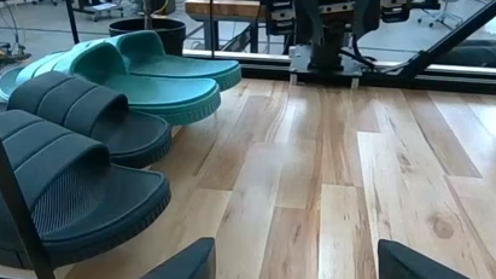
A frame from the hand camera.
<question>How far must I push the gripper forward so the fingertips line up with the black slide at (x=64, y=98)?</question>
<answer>23.8 cm forward.</answer>
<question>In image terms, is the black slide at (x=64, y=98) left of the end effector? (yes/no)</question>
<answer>yes</answer>
